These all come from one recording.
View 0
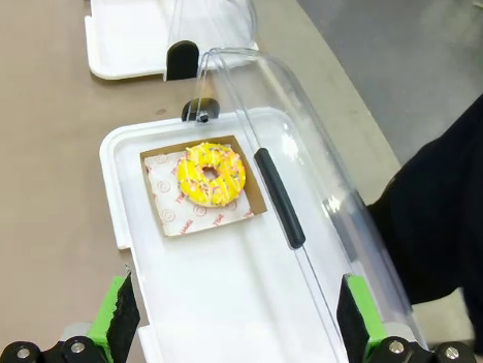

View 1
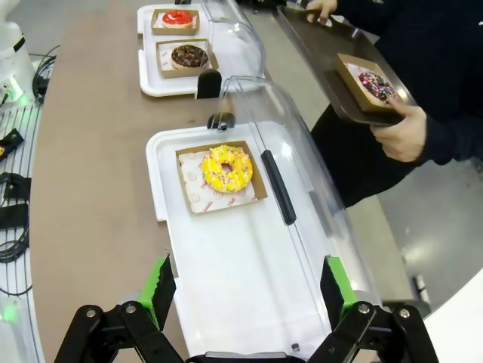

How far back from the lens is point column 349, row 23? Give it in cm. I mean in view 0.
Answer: 248.8
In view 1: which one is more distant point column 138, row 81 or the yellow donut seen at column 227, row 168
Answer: point column 138, row 81
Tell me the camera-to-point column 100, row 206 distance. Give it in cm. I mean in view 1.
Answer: 44.5
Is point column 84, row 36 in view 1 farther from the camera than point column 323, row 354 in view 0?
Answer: yep
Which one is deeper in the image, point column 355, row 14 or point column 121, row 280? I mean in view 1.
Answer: point column 355, row 14
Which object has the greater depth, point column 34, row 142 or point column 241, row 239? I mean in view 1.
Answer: point column 34, row 142
